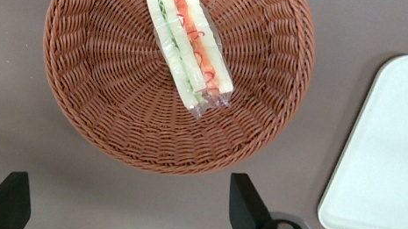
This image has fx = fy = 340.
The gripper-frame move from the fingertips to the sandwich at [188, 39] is four centimetres to the right, five centimetres up and seventeen centimetres forward.
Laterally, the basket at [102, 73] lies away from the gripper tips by six centimetres to the left.
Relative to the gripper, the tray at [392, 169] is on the right.
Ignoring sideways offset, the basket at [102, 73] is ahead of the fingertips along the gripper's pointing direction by twenty-seven centimetres.
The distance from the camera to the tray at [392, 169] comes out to forty-five centimetres.
